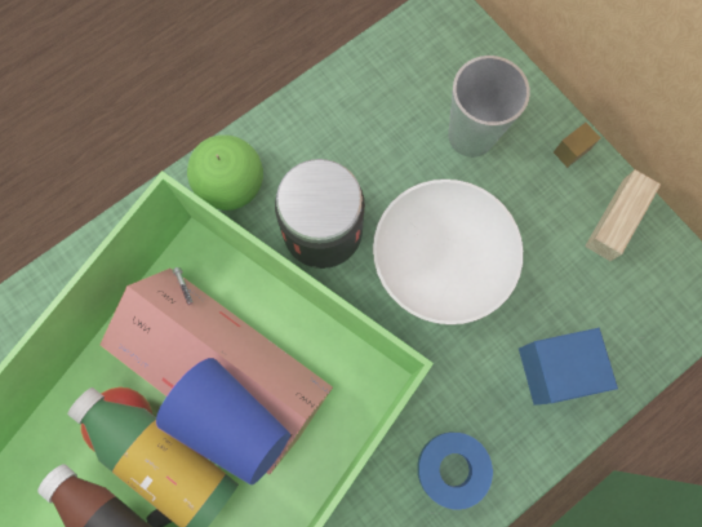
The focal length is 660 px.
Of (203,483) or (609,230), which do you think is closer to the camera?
(203,483)

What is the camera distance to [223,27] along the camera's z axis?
1.83 metres

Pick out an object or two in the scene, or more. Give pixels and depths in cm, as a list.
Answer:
- block (567, 367): 62.2 cm
- jar (320, 213): 60.9 cm
- cup (222, 421): 52.1 cm

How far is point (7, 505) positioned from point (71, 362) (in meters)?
0.15

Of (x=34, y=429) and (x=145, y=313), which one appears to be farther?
(x=34, y=429)

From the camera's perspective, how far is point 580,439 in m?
0.67

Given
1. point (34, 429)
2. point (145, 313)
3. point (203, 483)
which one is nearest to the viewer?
point (203, 483)

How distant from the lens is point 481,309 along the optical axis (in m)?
0.67

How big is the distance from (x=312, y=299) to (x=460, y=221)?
0.605 feet

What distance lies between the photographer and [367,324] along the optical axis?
0.58 meters

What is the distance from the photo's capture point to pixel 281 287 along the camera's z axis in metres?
0.70

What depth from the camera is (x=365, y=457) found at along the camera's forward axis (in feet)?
1.80

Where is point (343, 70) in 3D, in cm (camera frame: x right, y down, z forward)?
(-0.8, -22.4, 76.4)

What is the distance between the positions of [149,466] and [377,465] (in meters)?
0.23

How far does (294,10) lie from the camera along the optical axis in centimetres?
184.8

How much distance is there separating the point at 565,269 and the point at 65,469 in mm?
525

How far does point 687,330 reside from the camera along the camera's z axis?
0.70m

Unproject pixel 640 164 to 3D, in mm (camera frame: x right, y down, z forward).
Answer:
(348, -119, 795)
